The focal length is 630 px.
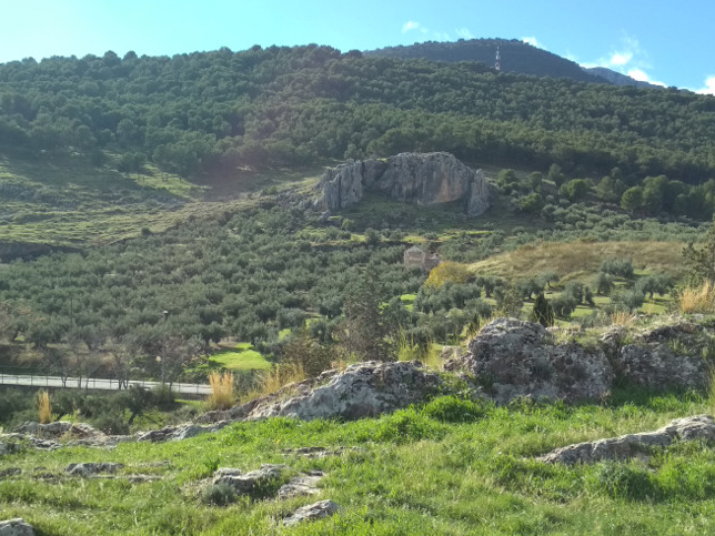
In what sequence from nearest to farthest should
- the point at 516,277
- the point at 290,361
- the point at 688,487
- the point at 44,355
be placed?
the point at 688,487 → the point at 290,361 → the point at 44,355 → the point at 516,277

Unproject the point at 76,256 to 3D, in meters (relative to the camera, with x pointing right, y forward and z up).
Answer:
(-24.71, 57.87, 1.00)

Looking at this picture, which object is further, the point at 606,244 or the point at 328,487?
the point at 606,244

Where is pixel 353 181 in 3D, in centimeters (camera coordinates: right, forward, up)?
(-34, 7748, 1069)

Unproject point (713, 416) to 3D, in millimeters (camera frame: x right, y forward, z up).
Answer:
(3972, 6692, -1662)

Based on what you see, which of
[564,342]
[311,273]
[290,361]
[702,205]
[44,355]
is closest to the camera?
[564,342]

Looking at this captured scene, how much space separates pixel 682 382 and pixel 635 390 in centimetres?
65

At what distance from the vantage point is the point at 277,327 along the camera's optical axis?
3871 centimetres

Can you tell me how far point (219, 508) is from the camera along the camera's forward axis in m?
4.95

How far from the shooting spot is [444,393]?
801cm

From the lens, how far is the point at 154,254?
58606 mm

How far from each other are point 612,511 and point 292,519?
8.02 ft

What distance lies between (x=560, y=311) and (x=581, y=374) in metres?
22.8

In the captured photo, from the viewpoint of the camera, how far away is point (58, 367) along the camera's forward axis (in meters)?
33.4

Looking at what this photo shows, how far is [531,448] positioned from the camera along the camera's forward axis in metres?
6.12

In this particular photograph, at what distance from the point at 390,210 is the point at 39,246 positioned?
3647cm

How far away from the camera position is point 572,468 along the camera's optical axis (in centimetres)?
554

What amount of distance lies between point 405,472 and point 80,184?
280 feet

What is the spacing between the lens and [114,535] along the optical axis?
180 inches

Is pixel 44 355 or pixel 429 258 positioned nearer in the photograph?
pixel 44 355

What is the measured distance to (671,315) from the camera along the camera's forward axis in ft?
30.5

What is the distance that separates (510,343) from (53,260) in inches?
2245

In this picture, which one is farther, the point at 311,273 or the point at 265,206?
the point at 265,206
